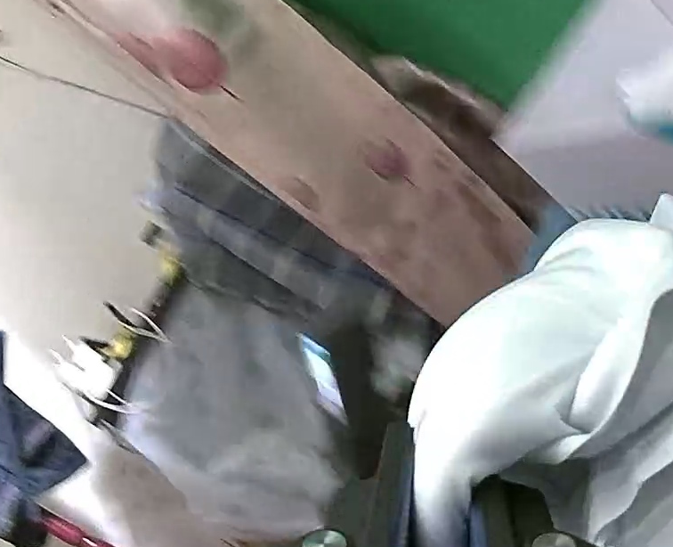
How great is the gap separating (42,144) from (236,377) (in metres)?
1.008

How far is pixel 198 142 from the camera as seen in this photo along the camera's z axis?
4.133 ft

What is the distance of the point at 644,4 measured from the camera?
375 millimetres

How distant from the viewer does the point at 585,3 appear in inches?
24.07

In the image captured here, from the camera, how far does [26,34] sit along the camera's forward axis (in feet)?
5.025

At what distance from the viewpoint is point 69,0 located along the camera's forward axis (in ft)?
2.764

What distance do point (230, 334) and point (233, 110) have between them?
0.605 metres

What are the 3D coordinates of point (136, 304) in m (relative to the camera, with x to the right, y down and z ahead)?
(-0.624, 0.090, 1.615)

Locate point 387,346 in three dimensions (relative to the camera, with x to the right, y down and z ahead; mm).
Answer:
(120, 173, 1290)

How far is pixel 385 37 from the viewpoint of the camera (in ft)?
3.041

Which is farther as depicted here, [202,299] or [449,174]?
[202,299]

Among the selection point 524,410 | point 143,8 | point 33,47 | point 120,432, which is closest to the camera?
point 524,410

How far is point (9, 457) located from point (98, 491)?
641 mm

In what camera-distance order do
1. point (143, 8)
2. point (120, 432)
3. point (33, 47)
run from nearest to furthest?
point (143, 8)
point (120, 432)
point (33, 47)

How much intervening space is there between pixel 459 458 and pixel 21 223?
1.789 meters

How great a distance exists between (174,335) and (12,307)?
712 millimetres

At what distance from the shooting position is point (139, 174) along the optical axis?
162.9 cm

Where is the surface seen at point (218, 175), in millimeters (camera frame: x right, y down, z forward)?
(-279, -227, 1243)

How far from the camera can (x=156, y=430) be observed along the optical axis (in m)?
1.242

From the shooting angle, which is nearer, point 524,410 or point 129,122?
point 524,410

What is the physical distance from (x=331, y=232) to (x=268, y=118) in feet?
0.744

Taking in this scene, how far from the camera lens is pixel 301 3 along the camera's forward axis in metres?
0.936

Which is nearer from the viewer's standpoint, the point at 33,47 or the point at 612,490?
the point at 612,490
